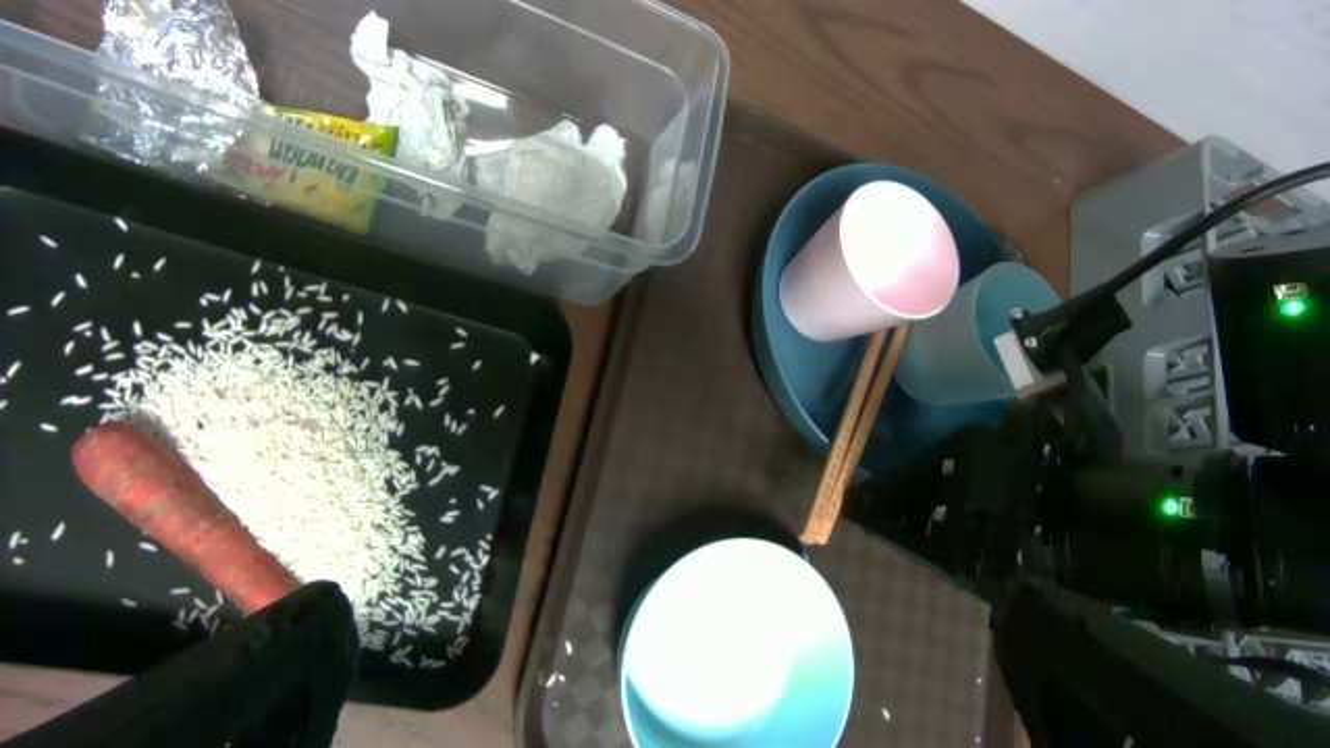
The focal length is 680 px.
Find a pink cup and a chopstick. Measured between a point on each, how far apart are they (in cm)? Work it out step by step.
Pink cup: pixel (869, 277), depth ≈ 35.3 cm
Chopstick: pixel (875, 375), depth ≈ 38.3 cm
Offset across the image ≈ 5.3 cm
Depth offset = 38.3 − 35.3 = 3.0 cm
Total distance = √(offset across the image² + depth offset²) = √(5.3² + 3.0²) = 6.1 cm
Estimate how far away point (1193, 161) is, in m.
0.471
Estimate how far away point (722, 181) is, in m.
0.428
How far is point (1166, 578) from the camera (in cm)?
22.0
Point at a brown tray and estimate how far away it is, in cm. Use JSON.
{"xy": [699, 466], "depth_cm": 37.8}
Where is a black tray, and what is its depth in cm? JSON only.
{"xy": [67, 188], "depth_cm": 29.3}
